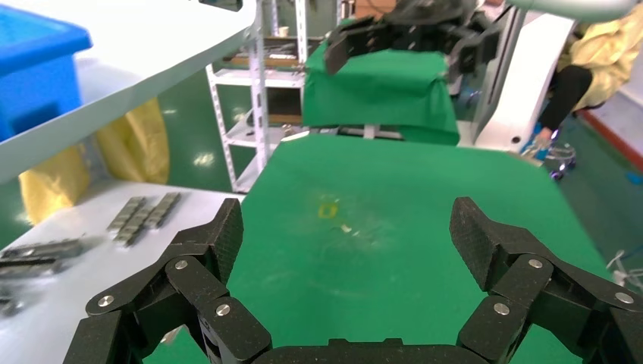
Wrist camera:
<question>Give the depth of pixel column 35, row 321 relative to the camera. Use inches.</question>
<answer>20.4 inches</answer>
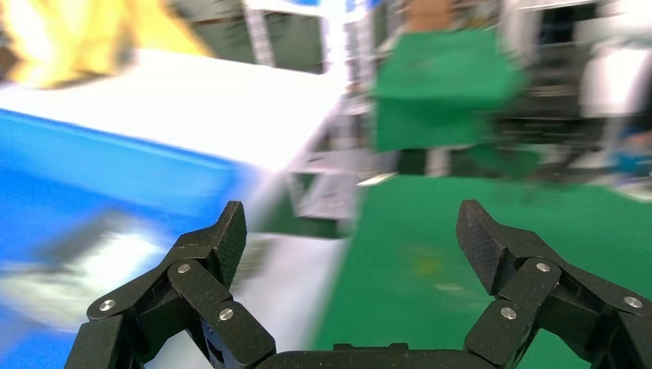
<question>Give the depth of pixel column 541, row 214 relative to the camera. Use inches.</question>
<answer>26.7 inches</answer>
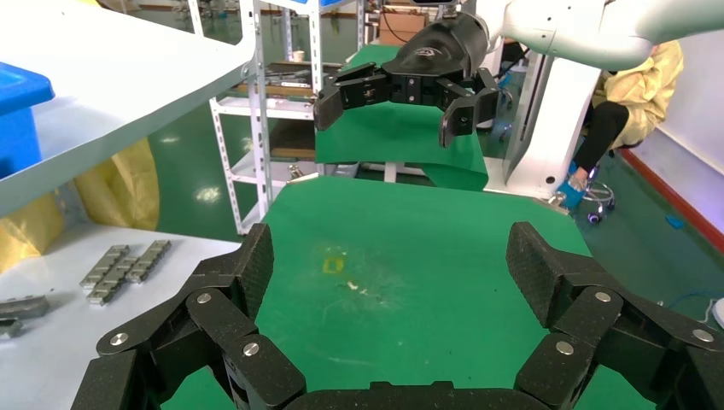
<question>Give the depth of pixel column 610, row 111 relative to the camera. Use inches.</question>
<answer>66.9 inches</answer>
